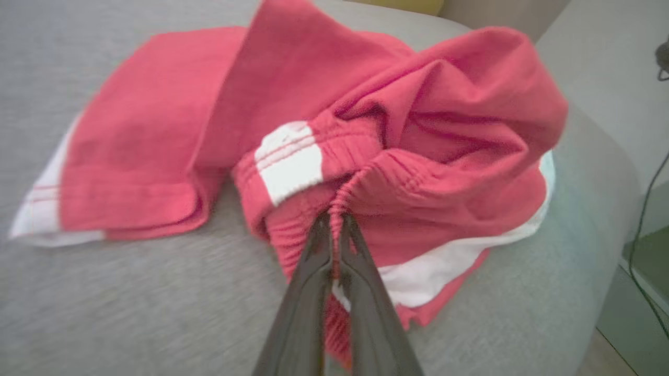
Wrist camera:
**Question:** quick check: point (x=500, y=344) or point (x=592, y=39) closer to cam?
**Answer:** point (x=500, y=344)

**Question:** What's the depth to point (x=197, y=61)?
**Answer:** 13.1 centimeters

**Question:** From this vantage point, how far off is point (x=77, y=28)?
**Answer:** 16.1 centimeters

**Question:** Does point (x=495, y=21) appear closer to the camera than point (x=318, y=102) in this picture? (yes/no)
**Answer:** no

**Question:** What's the distance from my viewpoint to point (x=373, y=181)?
**Answer:** 9.3 centimeters

**Question:** Kindly provide the distance between point (x=318, y=102) and point (x=77, y=28).
**Answer:** 19.1 centimeters

